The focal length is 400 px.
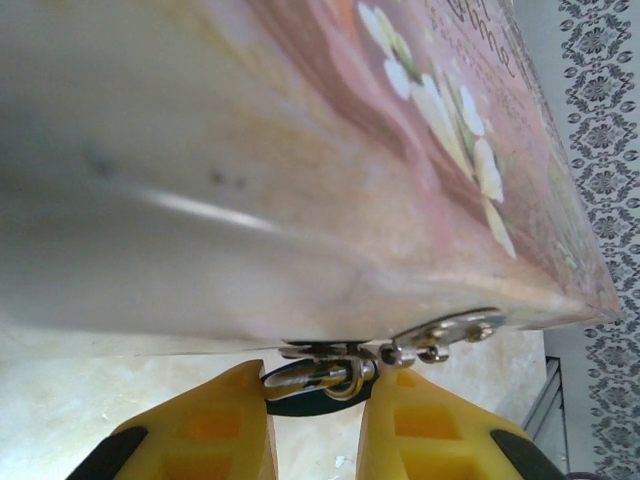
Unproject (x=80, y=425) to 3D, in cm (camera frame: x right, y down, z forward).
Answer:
(-7.6, 5.9, 12.6)

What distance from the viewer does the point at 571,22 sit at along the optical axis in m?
0.501

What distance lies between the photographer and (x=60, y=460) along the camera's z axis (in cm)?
12.2

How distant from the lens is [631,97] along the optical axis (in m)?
0.476

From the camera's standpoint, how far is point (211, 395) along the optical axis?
7.5cm

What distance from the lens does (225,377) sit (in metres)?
0.082

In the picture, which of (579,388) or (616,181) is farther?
(579,388)

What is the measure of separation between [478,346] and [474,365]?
1.8 centimetres

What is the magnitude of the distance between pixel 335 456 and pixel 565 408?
53.7cm

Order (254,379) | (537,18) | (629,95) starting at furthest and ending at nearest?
(537,18), (629,95), (254,379)

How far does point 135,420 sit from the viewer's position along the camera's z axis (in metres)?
0.066

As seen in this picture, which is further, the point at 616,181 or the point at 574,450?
the point at 574,450

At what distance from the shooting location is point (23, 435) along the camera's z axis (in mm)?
115

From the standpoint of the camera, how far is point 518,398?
1.444 ft

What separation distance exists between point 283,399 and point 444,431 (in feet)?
0.095

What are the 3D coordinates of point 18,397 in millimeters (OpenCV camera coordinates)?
(-87, 45, 115)

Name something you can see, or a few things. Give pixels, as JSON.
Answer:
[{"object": "metal hasp", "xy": [440, 340]}, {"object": "pink illustrated tin", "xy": [300, 150]}]

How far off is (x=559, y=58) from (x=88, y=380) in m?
0.628
